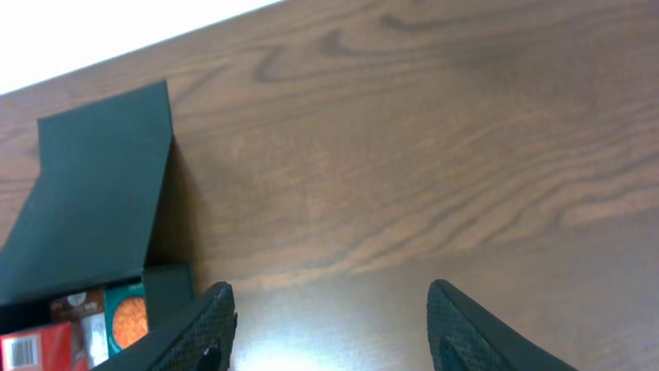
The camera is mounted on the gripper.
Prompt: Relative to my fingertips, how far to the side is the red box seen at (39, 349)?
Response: Left 0.292 m.

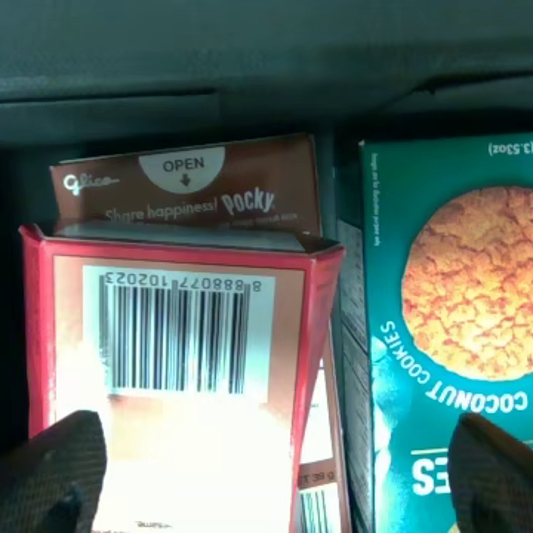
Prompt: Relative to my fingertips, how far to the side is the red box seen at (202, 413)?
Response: Left 0.014 m.

